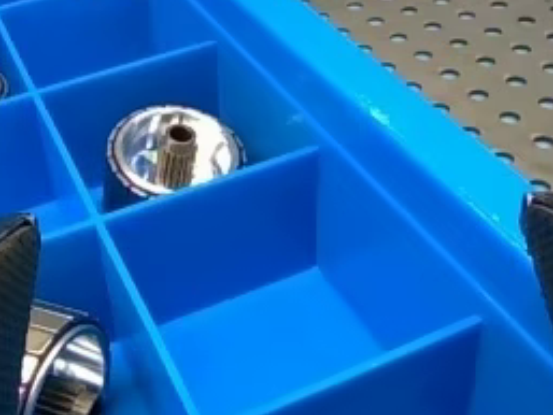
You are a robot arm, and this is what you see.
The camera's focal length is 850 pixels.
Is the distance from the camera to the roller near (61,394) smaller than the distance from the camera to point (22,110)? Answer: yep
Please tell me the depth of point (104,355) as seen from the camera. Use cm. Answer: ~16.8 cm
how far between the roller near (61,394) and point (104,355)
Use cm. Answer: ~1.3 cm
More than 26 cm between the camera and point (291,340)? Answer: nope
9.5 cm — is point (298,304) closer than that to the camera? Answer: nope
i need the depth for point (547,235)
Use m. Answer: ~0.103 m
